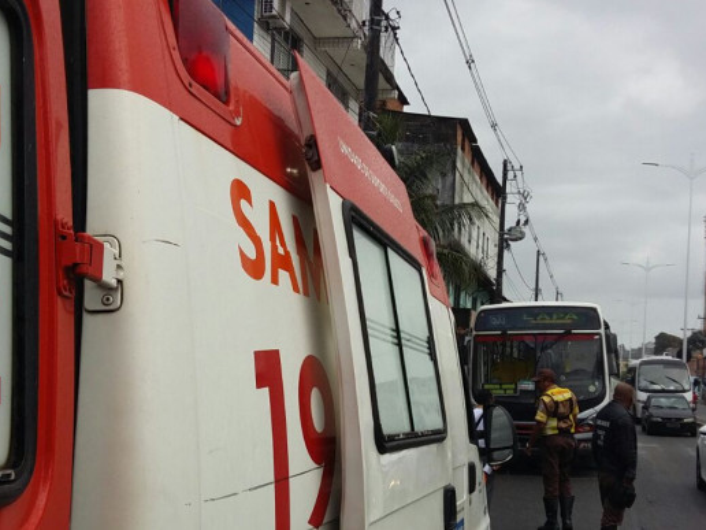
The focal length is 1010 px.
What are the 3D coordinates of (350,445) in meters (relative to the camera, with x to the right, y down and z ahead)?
(-0.01, 0.49, 2.73)

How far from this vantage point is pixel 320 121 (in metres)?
2.82

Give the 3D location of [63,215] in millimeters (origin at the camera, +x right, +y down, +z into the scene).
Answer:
(-516, -88, 1796)

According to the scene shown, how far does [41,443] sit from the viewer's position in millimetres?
1712

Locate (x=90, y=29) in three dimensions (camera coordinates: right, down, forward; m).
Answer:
(-0.50, -0.45, 1.93)

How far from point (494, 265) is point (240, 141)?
178 ft

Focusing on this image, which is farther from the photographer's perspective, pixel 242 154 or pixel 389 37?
pixel 389 37

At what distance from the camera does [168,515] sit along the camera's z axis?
1.80 meters

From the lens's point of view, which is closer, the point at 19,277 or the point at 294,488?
the point at 19,277

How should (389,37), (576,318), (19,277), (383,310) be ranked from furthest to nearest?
(389,37), (576,318), (383,310), (19,277)

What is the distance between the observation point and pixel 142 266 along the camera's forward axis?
6.08 ft

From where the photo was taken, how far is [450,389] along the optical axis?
474 cm

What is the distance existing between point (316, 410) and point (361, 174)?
924 millimetres

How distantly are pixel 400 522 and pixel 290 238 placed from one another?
3.25ft

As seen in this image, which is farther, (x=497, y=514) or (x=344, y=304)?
(x=497, y=514)

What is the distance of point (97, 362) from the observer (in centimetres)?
181

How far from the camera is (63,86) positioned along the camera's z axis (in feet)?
6.08

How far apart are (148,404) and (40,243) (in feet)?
1.12

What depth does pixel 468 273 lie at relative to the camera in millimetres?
20432

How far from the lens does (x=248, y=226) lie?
2430mm

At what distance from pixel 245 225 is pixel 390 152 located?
2.23m

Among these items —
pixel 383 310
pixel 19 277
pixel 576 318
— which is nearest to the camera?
pixel 19 277

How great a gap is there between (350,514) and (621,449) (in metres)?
6.87
